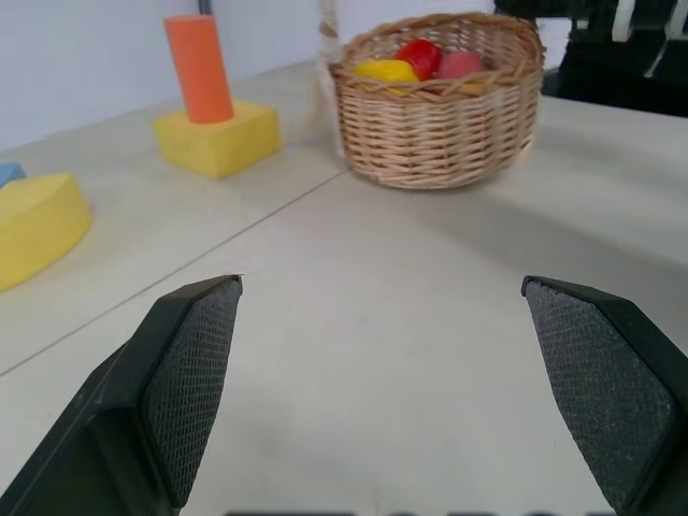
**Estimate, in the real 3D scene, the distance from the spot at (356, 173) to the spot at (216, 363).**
about 35.0 cm

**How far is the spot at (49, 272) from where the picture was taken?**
about 32.7 cm

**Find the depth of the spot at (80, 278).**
about 31.7 cm

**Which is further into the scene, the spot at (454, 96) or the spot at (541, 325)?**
the spot at (454, 96)

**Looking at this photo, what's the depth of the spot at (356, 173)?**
about 41.8 cm

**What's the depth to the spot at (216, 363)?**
about 8.6 cm

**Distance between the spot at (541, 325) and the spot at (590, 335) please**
about 2.1 cm

